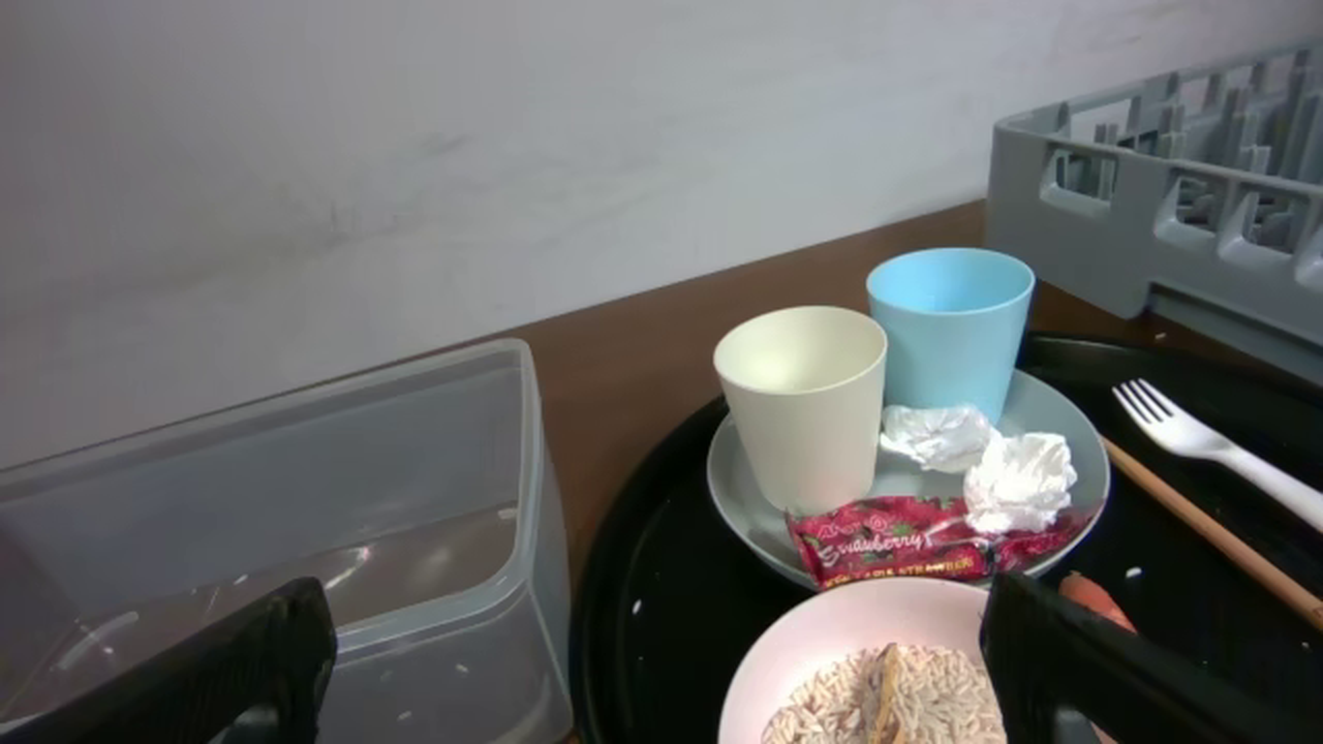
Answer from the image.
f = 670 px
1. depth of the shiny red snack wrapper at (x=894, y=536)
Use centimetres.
28.9 centimetres
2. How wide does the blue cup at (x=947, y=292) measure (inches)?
2.7 inches
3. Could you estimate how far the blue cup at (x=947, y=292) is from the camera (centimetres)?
35.6 centimetres
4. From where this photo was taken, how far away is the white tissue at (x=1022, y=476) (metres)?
0.303 metres
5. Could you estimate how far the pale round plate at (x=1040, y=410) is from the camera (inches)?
13.7 inches
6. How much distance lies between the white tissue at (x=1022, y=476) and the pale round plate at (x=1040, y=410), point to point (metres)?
0.063 metres
